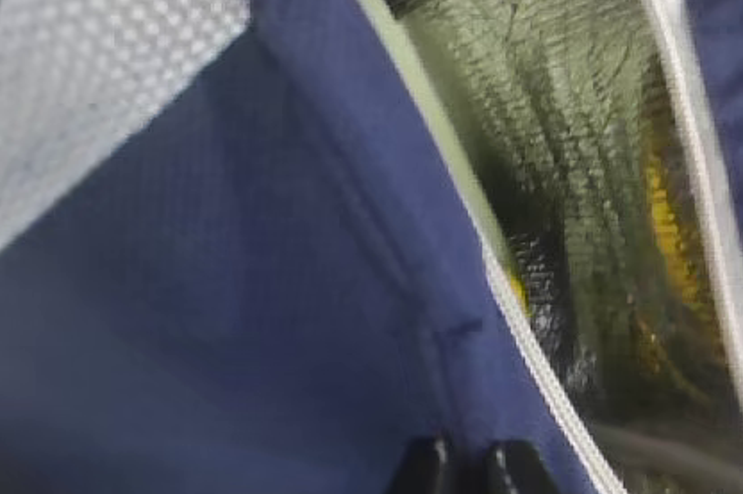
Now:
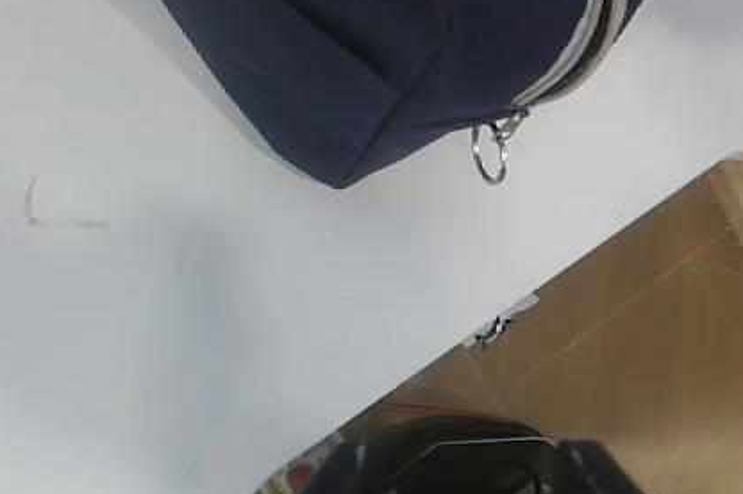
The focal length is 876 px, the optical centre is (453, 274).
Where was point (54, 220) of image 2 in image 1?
out of view
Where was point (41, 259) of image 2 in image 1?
out of view
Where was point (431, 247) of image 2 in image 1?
out of view
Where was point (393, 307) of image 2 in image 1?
out of view
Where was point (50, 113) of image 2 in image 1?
out of view
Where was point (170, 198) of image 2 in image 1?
out of view
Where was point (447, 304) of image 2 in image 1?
out of view
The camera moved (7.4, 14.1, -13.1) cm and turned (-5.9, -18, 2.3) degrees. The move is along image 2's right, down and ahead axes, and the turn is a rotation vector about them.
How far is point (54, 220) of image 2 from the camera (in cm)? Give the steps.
Same point in image 1: out of view, so can't triangulate
Depth by eye ~ 36.2 cm
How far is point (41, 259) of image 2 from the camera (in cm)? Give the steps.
Same point in image 1: out of view, so can't triangulate
Depth by eye ~ 35.8 cm
